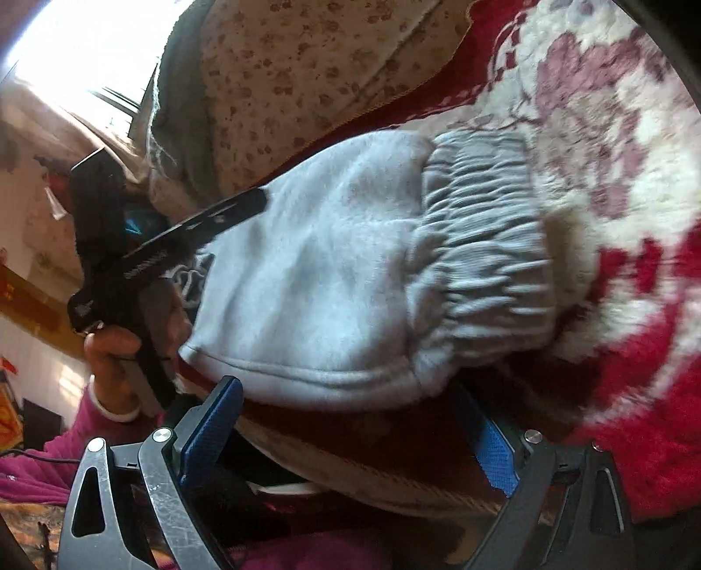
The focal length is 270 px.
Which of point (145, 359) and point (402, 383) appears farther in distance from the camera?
point (145, 359)

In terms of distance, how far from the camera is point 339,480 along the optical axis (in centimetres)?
19.4

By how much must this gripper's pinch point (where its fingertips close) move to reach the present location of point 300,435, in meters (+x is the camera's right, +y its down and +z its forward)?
(-0.037, 0.071, 0.066)

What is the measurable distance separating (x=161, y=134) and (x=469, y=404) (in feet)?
3.129

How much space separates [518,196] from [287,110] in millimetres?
557

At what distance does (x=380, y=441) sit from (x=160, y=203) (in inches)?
49.85

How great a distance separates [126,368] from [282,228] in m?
0.167

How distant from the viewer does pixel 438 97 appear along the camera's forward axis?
0.977ft

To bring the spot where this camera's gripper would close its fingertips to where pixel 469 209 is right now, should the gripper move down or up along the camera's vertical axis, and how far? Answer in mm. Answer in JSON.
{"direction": "up", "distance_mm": 69}

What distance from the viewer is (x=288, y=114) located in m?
0.459

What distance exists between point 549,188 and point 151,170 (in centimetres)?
130.1

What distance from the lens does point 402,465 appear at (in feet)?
0.465

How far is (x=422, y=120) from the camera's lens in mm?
276

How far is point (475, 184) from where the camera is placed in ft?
0.283

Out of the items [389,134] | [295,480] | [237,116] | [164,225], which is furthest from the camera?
[164,225]

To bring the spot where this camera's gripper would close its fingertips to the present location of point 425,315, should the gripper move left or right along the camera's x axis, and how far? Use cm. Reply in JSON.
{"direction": "right", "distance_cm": 2.6}

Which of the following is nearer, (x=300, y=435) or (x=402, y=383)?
(x=402, y=383)

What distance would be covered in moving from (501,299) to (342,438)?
0.470 ft

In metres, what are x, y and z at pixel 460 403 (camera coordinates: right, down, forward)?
(0.047, 0.042, 0.097)

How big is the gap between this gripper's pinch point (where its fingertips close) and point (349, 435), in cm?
6.5

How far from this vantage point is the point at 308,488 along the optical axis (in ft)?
1.007

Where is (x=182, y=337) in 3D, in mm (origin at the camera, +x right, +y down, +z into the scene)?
(-126, 28, 179)

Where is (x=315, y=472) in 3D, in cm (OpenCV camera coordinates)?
(-2.9, 16.5, 22.0)

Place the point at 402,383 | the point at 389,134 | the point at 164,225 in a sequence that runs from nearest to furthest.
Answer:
1. the point at 402,383
2. the point at 389,134
3. the point at 164,225

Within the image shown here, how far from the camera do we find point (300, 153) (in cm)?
50.6

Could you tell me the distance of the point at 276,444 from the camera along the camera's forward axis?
0.793 feet

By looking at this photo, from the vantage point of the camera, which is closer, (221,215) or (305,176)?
(221,215)
